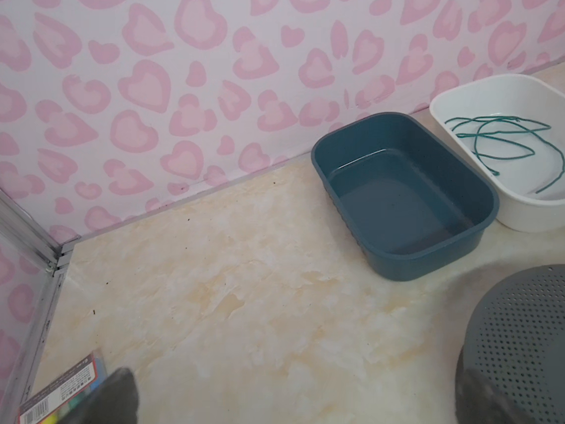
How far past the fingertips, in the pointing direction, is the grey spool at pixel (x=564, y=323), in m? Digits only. 0.134
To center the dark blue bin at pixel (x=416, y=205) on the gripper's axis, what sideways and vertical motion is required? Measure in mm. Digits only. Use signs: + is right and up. [177, -129]
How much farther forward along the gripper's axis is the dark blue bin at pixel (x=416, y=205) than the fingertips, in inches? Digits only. 13.7
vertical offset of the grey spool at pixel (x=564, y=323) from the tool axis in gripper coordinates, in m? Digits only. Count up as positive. -0.118
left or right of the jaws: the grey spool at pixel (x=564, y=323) right
